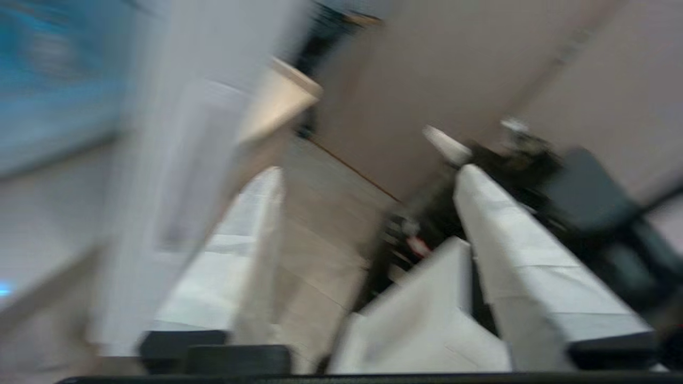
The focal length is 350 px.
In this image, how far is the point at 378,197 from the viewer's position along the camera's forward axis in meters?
2.700

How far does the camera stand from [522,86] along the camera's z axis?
6.627ft

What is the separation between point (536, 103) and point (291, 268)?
1.694m

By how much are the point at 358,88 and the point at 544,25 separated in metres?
1.088

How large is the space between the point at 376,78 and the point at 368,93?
4.41 inches

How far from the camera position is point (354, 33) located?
2139 millimetres

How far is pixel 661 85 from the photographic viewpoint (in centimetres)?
179.1

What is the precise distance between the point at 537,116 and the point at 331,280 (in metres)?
1.549

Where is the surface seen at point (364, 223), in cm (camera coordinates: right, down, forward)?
(15.8, 17.4, 240.1)

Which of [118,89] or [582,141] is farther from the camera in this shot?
[582,141]

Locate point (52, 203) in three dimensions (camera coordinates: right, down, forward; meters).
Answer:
(-0.336, 0.006, 0.406)

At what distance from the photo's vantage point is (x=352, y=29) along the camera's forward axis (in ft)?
6.779

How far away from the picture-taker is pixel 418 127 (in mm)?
2341

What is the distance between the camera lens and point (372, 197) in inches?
104.35

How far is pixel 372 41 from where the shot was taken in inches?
84.00

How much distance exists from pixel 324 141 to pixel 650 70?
190.6cm

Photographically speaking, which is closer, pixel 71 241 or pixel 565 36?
pixel 71 241

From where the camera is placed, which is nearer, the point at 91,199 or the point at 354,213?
the point at 91,199

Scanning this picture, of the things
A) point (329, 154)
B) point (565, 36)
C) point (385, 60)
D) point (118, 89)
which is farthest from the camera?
point (329, 154)

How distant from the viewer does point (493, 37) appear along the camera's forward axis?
6.338 feet

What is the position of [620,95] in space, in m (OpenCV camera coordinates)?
(1.496, -0.552, 1.867)

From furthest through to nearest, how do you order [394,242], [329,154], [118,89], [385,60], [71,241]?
1. [329,154]
2. [385,60]
3. [394,242]
4. [118,89]
5. [71,241]

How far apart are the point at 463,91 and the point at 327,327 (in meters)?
1.583
